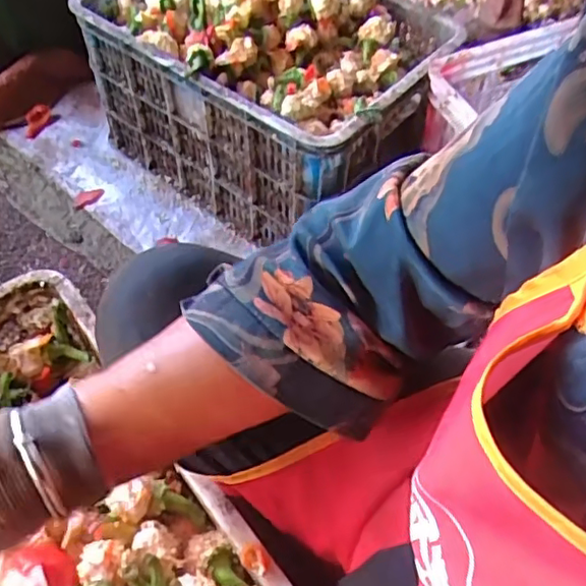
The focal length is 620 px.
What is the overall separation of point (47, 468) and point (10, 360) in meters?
0.33

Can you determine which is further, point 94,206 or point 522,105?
point 94,206

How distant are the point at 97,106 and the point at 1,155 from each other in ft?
0.69

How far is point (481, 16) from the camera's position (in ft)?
4.22

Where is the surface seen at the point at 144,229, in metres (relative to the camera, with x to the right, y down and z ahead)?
(-0.249, -0.107, 1.029)

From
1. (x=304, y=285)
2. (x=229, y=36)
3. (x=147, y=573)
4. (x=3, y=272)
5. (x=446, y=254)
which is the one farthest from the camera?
(x=3, y=272)

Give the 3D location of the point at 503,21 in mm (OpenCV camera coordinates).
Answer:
(428, -555, 1275)

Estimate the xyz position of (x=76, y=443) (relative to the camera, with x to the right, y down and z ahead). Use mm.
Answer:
(-113, 79, 323)

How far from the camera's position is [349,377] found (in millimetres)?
362

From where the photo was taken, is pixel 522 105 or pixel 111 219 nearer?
pixel 522 105

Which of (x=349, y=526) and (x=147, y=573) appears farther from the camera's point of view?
(x=147, y=573)

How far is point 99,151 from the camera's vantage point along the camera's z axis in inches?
43.80

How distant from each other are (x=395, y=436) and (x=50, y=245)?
30.69 inches

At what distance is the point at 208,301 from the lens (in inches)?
14.37

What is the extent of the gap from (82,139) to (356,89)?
21.41 inches

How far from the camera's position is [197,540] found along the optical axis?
0.50 meters

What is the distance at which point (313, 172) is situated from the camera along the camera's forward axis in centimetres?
81.4

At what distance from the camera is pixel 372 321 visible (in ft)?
1.15

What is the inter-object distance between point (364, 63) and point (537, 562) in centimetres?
78.6

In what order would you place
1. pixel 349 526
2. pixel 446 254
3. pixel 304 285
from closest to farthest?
1. pixel 446 254
2. pixel 304 285
3. pixel 349 526

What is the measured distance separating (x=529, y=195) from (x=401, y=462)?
212mm

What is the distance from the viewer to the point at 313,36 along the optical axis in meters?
0.88

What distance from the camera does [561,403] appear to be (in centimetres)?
23.2
